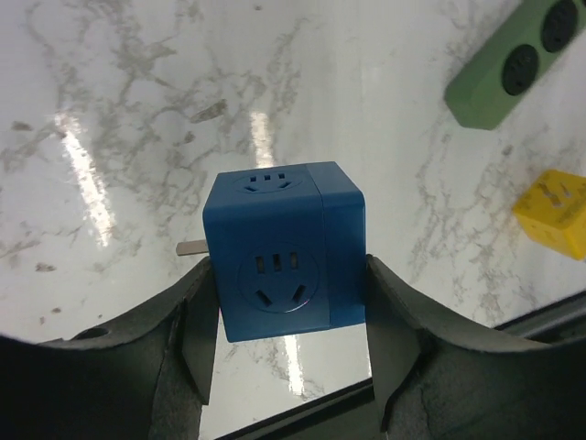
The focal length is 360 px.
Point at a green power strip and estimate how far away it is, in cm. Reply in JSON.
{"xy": [517, 55], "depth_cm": 27.2}
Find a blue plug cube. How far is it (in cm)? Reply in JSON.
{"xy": [284, 226], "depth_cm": 12.7}
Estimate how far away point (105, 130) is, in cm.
21.7
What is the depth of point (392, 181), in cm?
30.9
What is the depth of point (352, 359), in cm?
37.3
